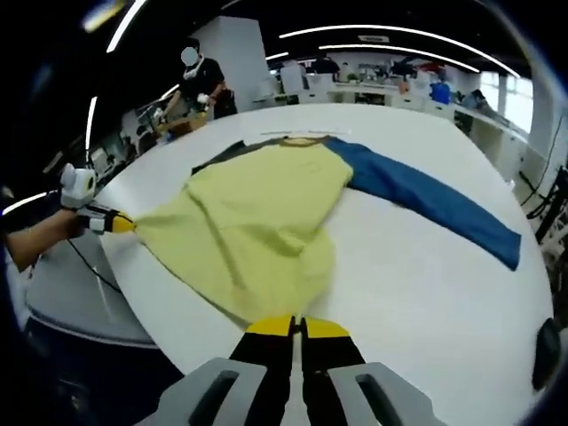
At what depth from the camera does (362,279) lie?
6.11 inches

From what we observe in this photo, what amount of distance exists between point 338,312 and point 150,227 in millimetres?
325

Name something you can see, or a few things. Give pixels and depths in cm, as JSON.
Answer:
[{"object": "blue sleeve", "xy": [426, 201], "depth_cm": 20.7}]

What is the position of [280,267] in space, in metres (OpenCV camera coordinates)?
(-0.010, 0.034, 0.159)

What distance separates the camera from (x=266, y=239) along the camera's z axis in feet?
0.592

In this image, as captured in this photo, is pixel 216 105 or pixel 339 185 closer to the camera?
pixel 339 185

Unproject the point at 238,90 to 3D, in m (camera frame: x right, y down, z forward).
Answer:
(-0.824, -2.065, 2.216)

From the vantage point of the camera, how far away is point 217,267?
0.594 ft

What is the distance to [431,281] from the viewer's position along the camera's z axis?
5.24 inches

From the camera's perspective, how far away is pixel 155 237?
0.817 ft

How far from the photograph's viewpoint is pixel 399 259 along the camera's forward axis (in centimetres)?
15.7

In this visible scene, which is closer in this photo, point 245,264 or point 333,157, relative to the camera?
point 245,264

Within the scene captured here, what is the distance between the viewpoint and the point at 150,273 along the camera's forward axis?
206 millimetres

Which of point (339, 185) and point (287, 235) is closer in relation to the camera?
point (287, 235)

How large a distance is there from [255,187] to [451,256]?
27.2 centimetres

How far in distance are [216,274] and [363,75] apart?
18.208 feet

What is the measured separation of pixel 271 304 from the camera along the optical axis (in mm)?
133

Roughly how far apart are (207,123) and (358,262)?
1.522m
